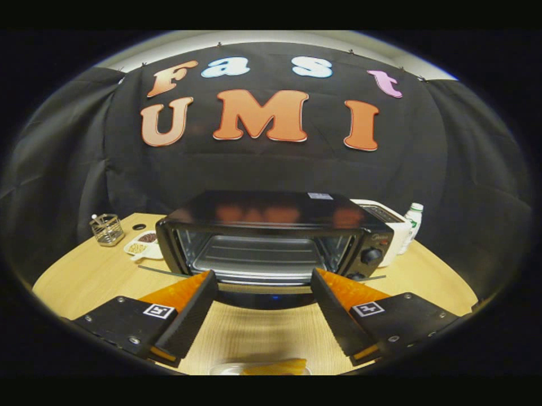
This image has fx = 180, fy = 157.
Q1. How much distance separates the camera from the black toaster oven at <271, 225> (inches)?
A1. 9

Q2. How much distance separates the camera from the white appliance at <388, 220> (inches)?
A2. 14

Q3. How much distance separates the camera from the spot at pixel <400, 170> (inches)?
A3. 29

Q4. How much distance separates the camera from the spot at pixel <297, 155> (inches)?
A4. 30

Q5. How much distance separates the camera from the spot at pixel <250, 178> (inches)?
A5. 31

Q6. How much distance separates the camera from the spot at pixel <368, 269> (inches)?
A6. 10

